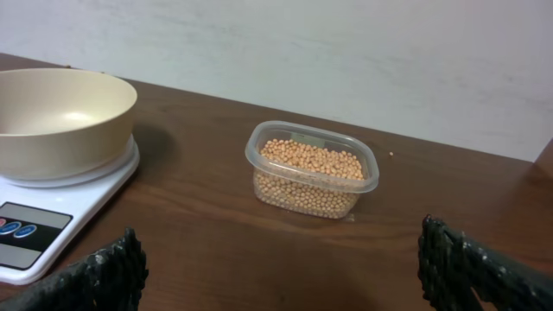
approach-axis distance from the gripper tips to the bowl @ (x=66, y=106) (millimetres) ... 275
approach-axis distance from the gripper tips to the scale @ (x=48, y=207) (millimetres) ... 148
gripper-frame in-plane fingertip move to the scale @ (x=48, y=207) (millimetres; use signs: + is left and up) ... [217, -86]
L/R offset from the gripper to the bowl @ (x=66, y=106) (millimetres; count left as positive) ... 268
